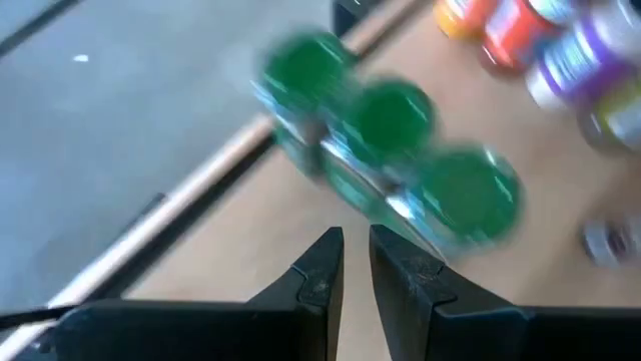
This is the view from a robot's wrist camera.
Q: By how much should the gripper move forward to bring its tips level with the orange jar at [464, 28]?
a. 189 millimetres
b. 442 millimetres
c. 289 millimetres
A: a
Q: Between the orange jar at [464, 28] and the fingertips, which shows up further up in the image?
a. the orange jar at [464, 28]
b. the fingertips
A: a
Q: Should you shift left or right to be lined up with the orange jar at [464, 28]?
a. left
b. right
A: b
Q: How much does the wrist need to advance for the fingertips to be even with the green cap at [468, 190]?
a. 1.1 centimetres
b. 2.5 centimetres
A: b
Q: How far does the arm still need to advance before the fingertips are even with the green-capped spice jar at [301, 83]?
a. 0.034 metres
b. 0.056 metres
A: b
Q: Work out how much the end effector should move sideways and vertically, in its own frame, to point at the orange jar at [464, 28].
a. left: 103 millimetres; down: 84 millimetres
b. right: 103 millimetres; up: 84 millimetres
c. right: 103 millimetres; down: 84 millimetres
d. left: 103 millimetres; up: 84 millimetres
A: b
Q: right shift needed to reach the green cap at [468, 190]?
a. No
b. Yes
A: b
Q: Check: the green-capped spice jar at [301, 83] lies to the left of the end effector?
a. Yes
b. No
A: a
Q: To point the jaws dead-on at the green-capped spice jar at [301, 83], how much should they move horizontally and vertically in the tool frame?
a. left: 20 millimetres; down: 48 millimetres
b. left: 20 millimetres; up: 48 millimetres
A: b
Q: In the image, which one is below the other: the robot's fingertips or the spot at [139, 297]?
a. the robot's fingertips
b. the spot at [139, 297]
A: b
